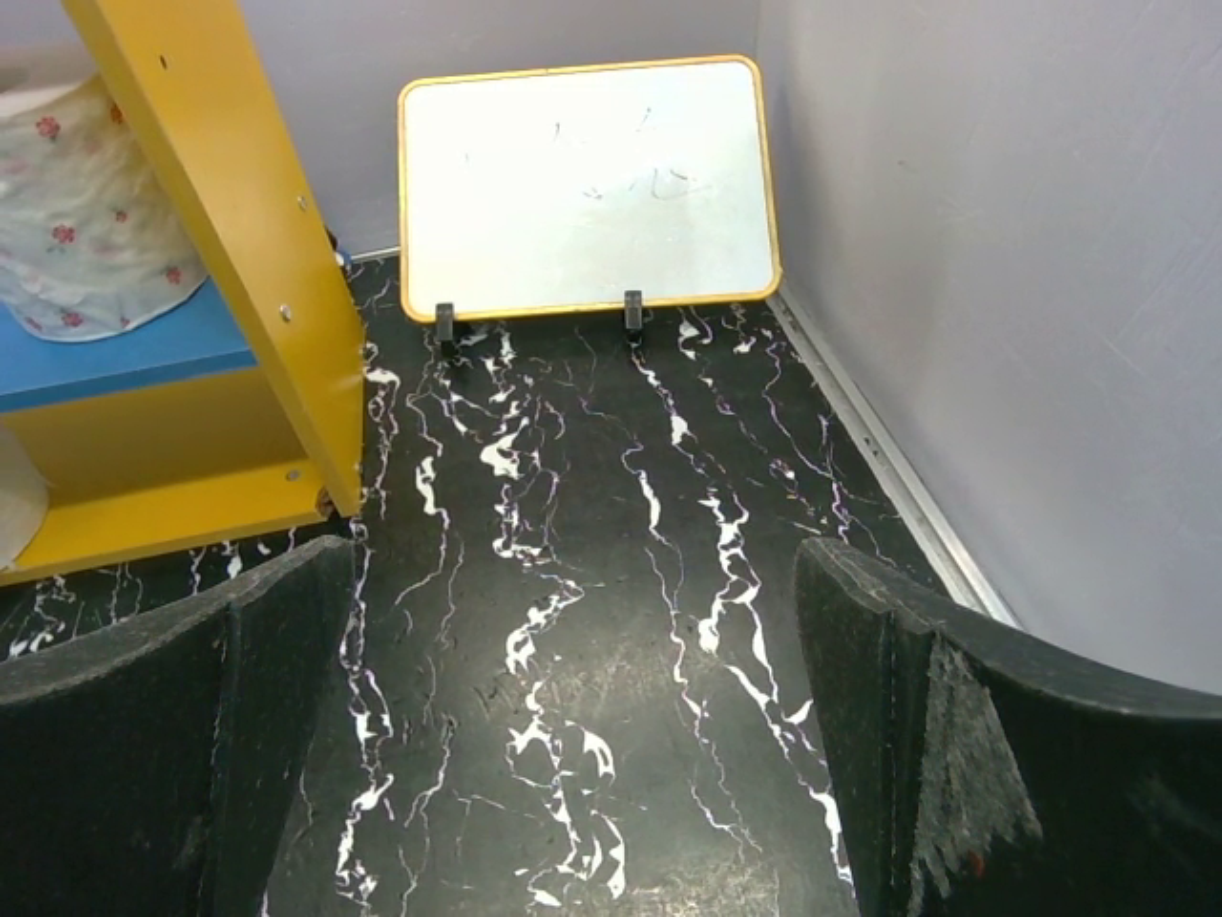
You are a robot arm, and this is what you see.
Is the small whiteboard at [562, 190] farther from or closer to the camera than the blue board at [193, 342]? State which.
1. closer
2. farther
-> 2
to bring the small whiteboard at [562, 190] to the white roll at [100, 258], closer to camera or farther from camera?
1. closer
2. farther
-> 1
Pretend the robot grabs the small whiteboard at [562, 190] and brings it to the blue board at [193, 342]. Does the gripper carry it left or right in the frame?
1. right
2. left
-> 2
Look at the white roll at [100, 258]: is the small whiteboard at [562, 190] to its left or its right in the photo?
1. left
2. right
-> 2
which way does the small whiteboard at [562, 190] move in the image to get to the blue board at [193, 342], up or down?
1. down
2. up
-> 1
